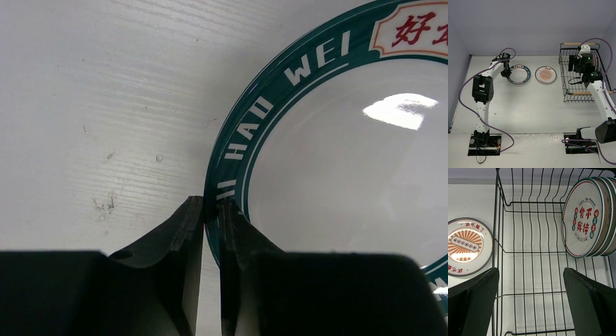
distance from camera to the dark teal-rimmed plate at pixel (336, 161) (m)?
about 0.161 meters
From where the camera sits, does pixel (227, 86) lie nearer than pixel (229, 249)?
no
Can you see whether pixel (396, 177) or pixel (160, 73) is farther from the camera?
pixel (396, 177)
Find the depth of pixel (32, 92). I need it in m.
about 0.146 meters
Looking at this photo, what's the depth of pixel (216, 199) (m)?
about 0.153 meters
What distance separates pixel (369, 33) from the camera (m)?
about 0.125 meters
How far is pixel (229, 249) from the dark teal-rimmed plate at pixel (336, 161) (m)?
about 0.109 meters
